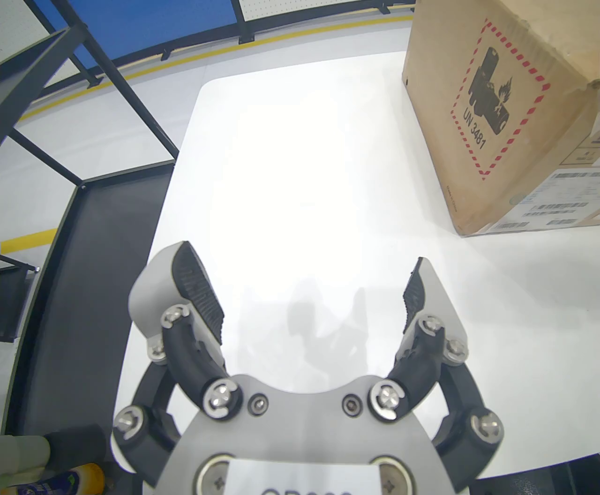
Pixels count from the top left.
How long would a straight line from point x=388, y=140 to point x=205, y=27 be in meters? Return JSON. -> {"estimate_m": 2.4}
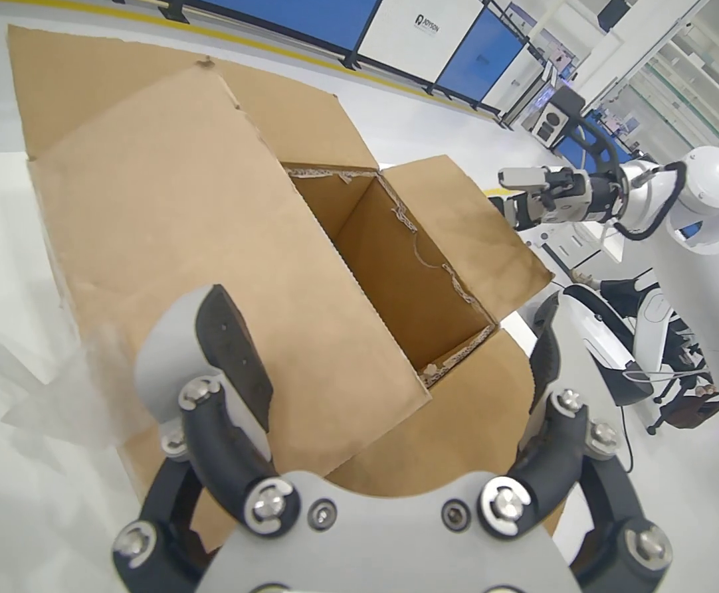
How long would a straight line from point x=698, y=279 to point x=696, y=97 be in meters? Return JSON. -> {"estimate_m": 9.7}
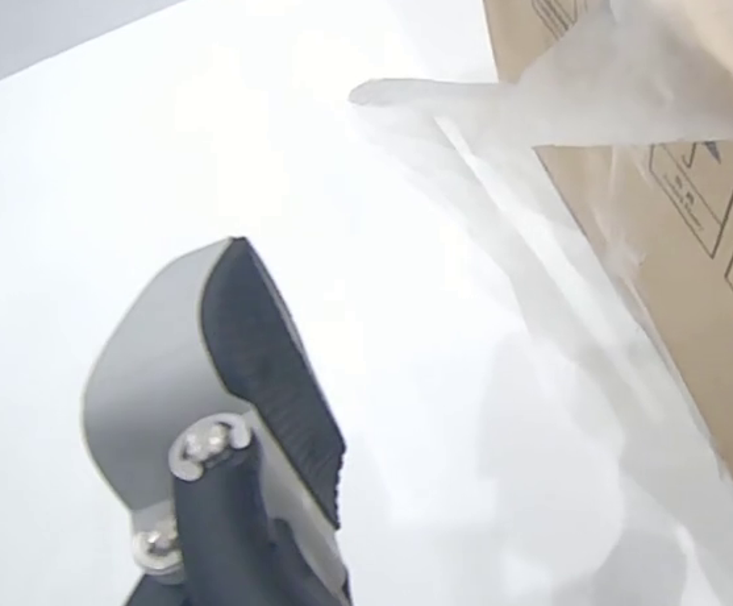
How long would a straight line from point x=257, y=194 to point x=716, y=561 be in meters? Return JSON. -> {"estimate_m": 0.3}
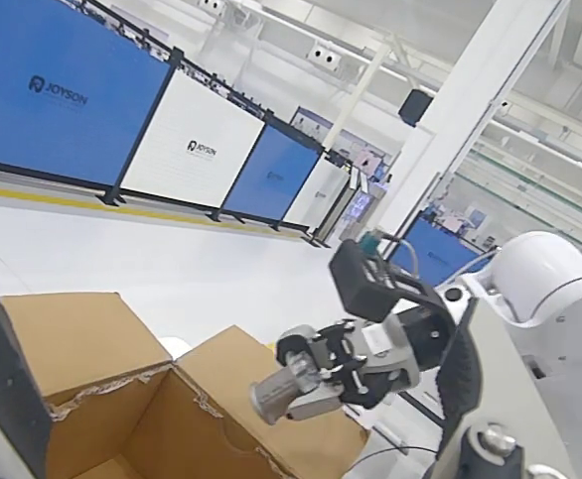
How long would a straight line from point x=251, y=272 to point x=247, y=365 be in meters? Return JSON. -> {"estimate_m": 3.3}
